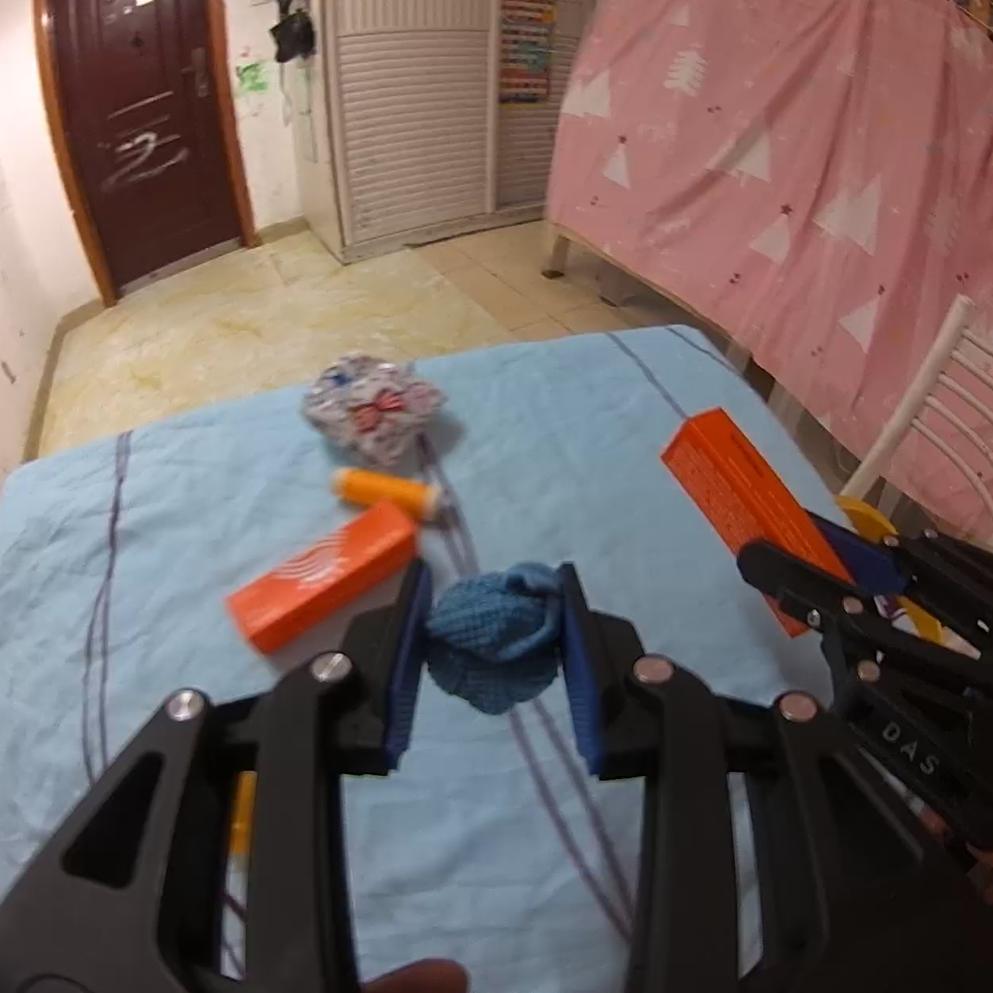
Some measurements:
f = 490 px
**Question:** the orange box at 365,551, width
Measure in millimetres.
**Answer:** 29

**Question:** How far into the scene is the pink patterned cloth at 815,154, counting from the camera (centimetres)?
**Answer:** 88.1

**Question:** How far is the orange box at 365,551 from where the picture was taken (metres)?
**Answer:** 0.206

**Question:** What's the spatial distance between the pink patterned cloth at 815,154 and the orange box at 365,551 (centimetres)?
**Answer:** 142.5

